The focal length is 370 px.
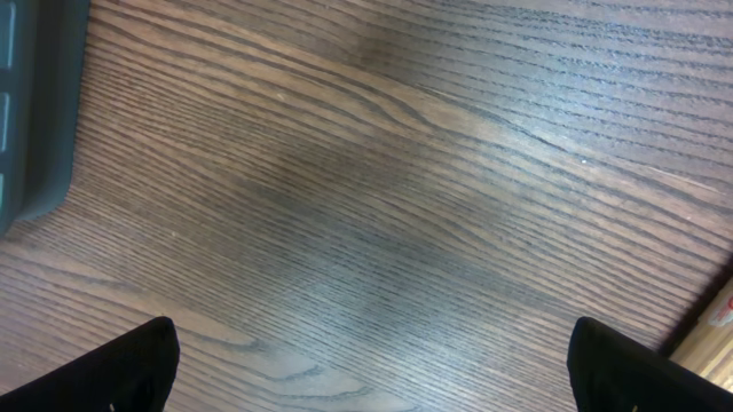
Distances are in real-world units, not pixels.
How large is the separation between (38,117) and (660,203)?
0.952 ft

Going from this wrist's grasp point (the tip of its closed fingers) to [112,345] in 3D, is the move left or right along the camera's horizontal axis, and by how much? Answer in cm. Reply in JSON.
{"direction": "left", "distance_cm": 5.0}

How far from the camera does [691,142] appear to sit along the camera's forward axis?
0.521 feet

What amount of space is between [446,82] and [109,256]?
21.7 cm

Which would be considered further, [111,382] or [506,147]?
[506,147]

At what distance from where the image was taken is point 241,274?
210mm

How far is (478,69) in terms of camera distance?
6.55 inches

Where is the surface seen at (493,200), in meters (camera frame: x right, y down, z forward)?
(0.060, -0.003, 0.178)

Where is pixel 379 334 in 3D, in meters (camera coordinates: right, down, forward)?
(0.007, 0.070, 0.204)

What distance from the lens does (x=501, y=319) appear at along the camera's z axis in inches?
7.50

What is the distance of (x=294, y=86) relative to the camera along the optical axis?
0.594 ft

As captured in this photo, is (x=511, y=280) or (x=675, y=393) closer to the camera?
(x=675, y=393)

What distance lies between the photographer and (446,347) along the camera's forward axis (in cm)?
19.9

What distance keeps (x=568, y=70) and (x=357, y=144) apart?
99mm

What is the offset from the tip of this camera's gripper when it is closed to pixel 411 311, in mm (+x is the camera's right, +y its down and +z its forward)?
(24, 22, 102)

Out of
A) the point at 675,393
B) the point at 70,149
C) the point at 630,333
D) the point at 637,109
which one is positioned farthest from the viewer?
the point at 70,149

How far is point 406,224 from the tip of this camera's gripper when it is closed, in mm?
98

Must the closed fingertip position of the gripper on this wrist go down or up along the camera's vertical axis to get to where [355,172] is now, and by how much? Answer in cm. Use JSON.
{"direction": "up", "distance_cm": 5.1}

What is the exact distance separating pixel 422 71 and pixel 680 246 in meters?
0.143

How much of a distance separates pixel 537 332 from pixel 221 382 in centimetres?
18.8

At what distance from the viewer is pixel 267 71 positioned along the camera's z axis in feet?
0.596

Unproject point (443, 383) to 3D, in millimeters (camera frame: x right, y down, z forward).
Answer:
(42, 98, 204)

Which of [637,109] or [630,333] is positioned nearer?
[637,109]

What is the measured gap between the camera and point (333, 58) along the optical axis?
17.6cm

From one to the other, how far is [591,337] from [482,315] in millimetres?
115

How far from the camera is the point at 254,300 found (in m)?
0.212

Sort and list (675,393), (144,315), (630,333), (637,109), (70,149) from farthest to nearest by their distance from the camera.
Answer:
(144,315), (70,149), (630,333), (637,109), (675,393)
